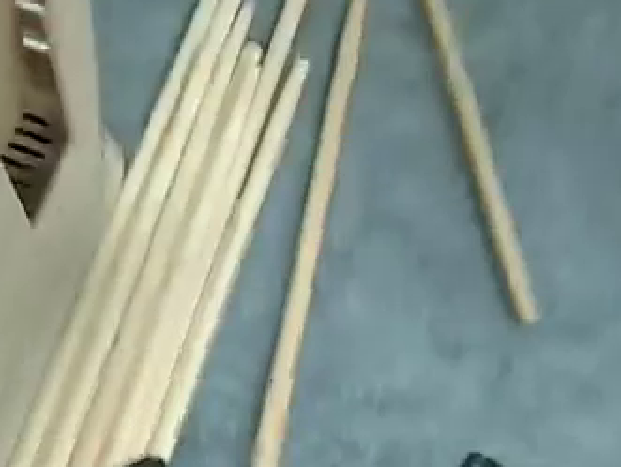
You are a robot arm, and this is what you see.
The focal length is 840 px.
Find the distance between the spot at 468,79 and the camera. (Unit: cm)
Roughly 27.2 cm.
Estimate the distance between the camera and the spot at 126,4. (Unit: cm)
Roughly 26.5 cm.
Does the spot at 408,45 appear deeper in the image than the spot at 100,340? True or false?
True.
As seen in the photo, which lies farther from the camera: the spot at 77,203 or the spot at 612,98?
The spot at 612,98.
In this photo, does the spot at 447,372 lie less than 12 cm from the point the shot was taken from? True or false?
False.
